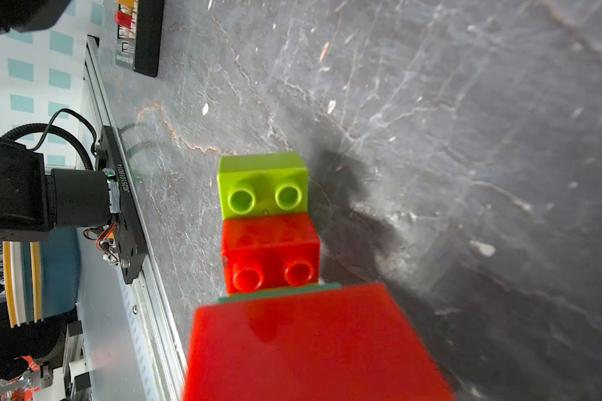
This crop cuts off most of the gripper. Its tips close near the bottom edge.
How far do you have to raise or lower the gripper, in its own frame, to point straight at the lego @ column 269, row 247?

Up by 4 cm

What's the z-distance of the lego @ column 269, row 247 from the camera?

9 cm

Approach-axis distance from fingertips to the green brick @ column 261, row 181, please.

3 cm

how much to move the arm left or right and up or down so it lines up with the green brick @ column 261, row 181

Left by 1 cm and up by 6 cm

